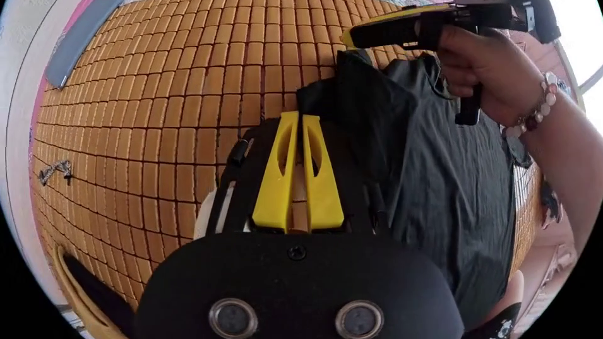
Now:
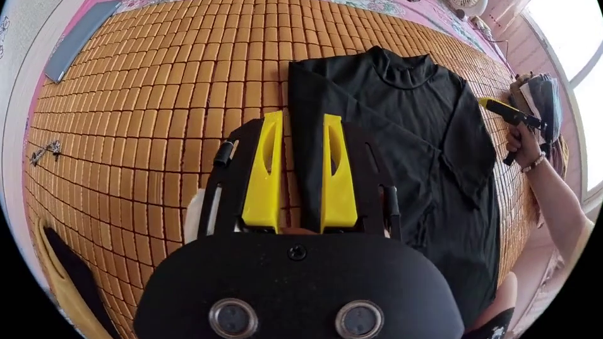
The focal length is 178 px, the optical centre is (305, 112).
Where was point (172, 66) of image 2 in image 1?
[206, 71]
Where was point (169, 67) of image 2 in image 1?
[203, 71]
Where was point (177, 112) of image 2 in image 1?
[224, 132]
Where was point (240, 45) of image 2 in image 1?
[289, 46]
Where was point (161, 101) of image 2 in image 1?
[200, 117]
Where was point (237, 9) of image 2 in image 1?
[275, 1]
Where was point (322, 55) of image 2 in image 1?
[377, 59]
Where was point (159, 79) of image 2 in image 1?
[191, 87]
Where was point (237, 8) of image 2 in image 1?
out of view
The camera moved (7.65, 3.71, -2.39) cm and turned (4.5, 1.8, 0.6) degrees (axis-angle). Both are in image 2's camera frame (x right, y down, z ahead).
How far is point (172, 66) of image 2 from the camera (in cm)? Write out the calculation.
Match in image 1: (206, 71)
Lens distortion: too large to triangulate
Depth ≈ 23.4 cm
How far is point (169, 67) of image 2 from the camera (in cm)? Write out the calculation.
Match in image 1: (203, 71)
Lens distortion: too large to triangulate
Depth ≈ 23.0 cm
